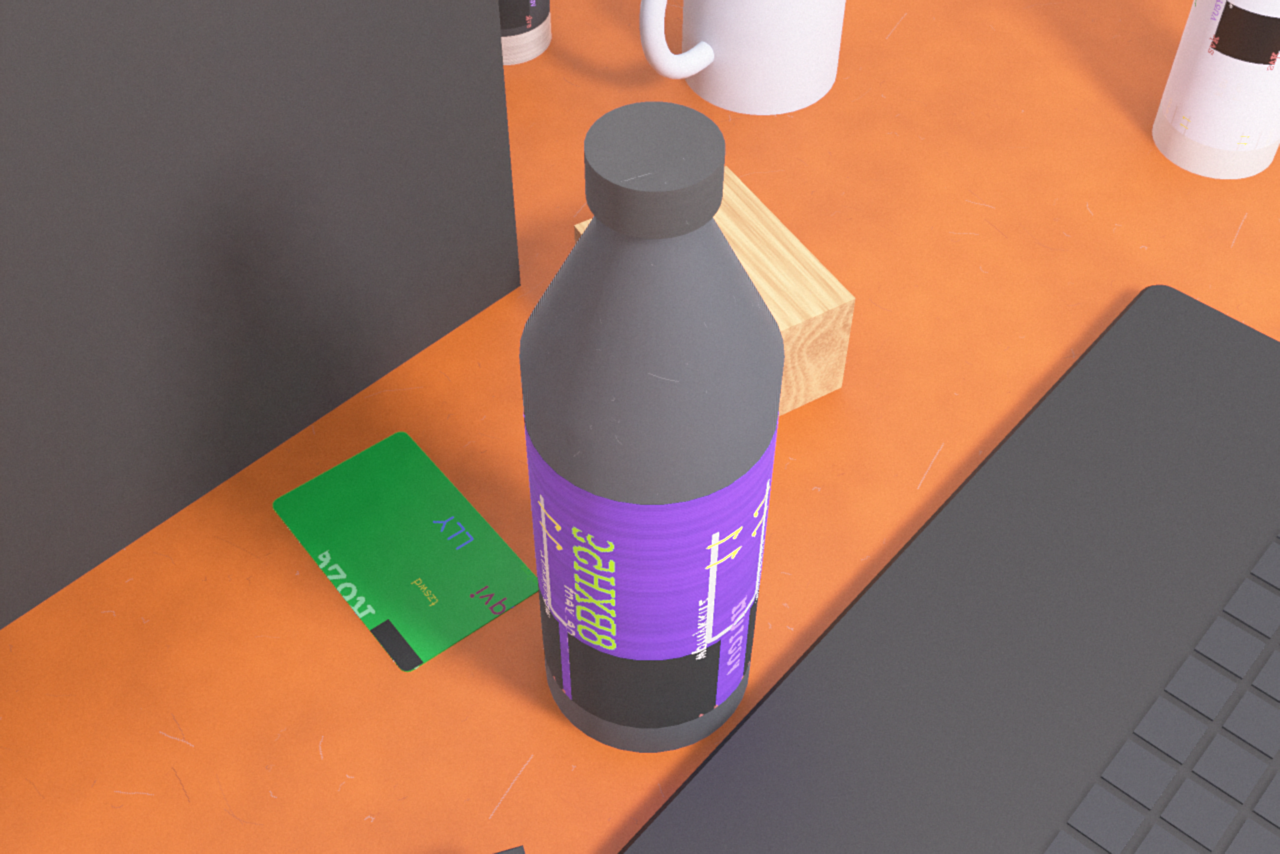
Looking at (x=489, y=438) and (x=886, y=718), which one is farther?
(x=489, y=438)

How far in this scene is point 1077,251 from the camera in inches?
23.48

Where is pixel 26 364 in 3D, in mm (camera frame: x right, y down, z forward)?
(-175, -18, 428)

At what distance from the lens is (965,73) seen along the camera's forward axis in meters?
0.672

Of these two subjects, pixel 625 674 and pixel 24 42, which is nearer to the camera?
pixel 24 42

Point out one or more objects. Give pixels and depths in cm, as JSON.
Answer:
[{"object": "bottle", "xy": [650, 441], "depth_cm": 34.3}]

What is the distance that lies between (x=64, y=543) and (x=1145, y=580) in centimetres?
34.5

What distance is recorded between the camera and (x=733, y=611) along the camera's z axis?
1.347ft

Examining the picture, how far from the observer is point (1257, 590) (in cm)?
47.5

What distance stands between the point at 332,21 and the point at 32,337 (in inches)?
4.92

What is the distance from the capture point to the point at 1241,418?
52.4 centimetres

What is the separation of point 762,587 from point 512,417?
0.113 meters

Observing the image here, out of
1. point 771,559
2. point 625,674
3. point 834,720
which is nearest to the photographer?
point 625,674

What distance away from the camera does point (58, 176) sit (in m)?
0.400

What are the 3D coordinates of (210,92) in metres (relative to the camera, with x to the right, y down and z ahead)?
(-0.121, -0.094, 0.422)

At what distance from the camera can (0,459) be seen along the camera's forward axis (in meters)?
0.440

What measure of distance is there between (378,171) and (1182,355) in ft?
0.959

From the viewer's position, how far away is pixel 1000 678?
17.93 inches
